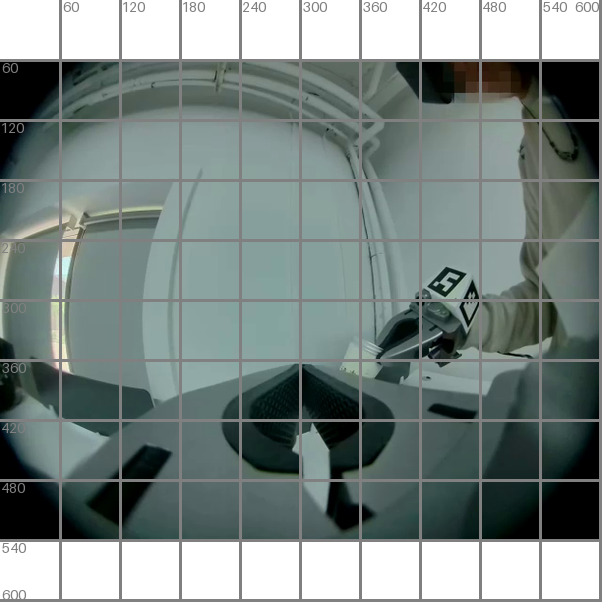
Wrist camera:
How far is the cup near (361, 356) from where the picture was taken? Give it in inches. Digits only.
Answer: 7.9
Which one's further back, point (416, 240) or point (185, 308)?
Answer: point (416, 240)
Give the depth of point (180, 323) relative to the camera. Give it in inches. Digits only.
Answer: 14.9
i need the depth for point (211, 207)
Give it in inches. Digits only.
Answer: 18.0
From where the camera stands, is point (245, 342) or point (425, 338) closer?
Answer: point (425, 338)
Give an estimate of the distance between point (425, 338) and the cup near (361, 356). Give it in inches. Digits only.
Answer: 4.0
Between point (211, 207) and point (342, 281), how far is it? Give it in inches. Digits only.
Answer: 27.3
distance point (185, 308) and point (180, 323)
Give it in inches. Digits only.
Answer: 2.0
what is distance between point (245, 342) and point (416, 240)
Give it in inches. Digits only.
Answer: 53.7
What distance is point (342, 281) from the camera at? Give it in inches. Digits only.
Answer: 28.3
